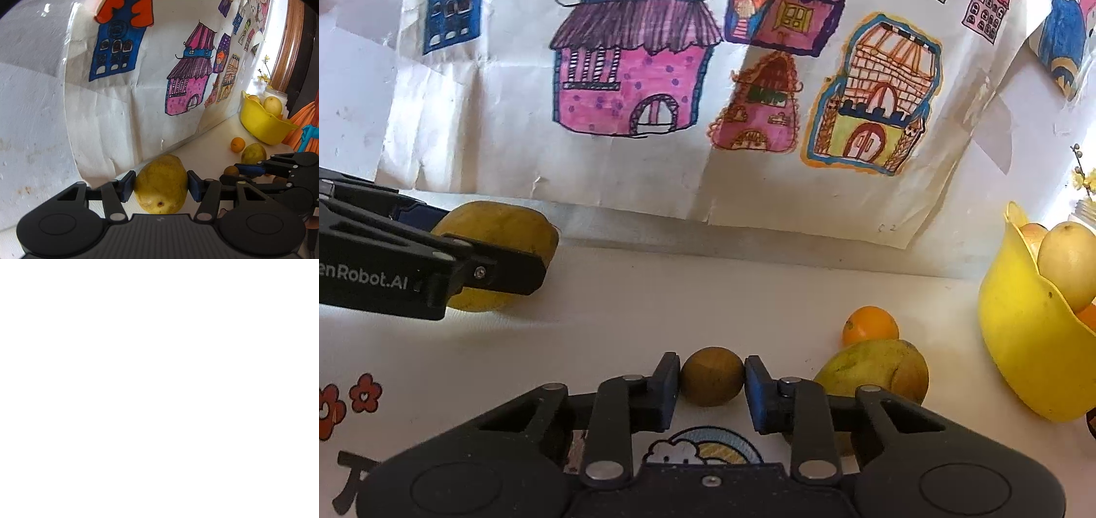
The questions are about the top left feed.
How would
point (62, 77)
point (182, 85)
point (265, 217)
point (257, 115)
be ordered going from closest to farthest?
point (265, 217), point (62, 77), point (182, 85), point (257, 115)

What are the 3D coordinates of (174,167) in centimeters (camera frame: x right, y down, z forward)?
(1.2, 2.7, 13.1)

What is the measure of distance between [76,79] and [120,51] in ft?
0.112

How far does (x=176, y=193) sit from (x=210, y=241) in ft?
0.248

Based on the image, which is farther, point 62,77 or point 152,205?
point 152,205

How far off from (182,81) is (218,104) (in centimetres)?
14.5

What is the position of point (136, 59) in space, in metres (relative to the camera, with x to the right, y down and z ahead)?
(-0.018, -0.057, 0.097)

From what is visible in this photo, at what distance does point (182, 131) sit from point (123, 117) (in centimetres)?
10.6

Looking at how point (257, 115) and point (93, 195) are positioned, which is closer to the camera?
point (93, 195)

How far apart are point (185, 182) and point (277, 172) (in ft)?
0.472

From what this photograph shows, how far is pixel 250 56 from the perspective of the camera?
0.993ft

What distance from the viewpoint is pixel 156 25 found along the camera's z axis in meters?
0.086

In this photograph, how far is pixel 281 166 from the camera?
0.478 feet

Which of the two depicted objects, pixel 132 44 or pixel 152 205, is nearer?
pixel 132 44

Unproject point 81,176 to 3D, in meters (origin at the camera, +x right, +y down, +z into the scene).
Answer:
(-0.053, 0.025, 0.087)

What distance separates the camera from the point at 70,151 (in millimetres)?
100

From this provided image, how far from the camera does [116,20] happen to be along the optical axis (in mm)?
67

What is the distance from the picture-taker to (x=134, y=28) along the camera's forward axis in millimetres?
79

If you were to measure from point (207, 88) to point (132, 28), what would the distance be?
0.139 meters

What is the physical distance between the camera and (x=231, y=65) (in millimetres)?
223

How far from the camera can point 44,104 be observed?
6.8 centimetres

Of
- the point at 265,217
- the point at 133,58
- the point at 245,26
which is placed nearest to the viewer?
the point at 265,217

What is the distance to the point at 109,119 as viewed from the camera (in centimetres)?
10.4
